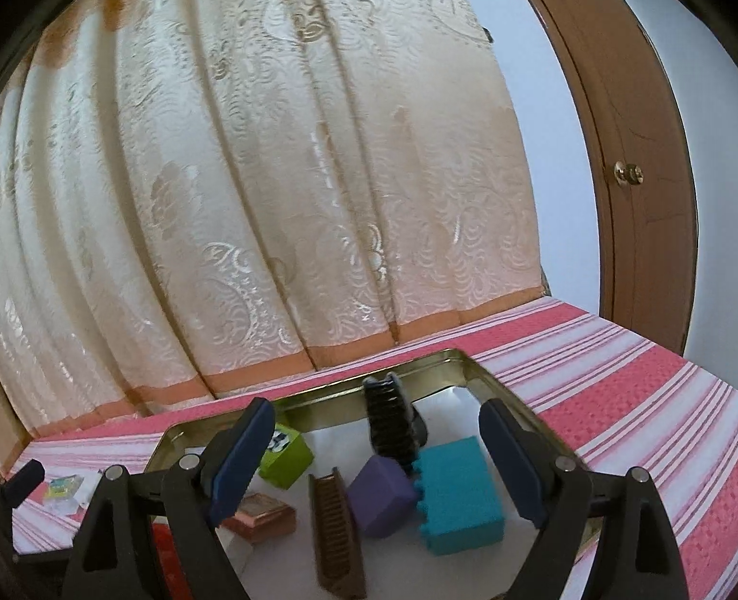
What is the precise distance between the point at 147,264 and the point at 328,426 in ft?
0.999

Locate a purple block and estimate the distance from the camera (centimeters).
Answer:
(382, 493), 13.9 centimeters

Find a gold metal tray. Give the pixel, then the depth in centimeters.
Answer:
(516,398), 16.6 centimeters

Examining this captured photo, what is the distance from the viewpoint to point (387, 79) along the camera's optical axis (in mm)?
266

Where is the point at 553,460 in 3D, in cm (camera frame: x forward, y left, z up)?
(6.5, -5.5, -4.7)

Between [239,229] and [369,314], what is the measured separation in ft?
0.612

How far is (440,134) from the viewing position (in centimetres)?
30.5

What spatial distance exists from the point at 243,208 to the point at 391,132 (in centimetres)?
18.2

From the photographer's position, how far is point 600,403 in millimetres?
186

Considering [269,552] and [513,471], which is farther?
[269,552]

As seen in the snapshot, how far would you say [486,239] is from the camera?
0.366 metres

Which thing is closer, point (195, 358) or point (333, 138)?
point (333, 138)

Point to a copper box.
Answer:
(261, 518)

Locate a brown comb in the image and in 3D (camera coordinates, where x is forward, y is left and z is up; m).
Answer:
(336, 532), at (0.132, 0.020, -0.135)

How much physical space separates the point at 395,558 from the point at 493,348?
0.261 m

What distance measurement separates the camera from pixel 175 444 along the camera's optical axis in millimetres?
210

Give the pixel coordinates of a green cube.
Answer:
(286, 458)

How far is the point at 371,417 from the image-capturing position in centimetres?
18.8

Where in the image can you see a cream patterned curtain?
(276, 206)

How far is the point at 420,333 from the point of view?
0.387 metres

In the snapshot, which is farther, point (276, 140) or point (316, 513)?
point (276, 140)

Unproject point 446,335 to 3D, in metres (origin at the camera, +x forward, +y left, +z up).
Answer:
(0.381, -0.102, -0.047)

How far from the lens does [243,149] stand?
30.5 cm
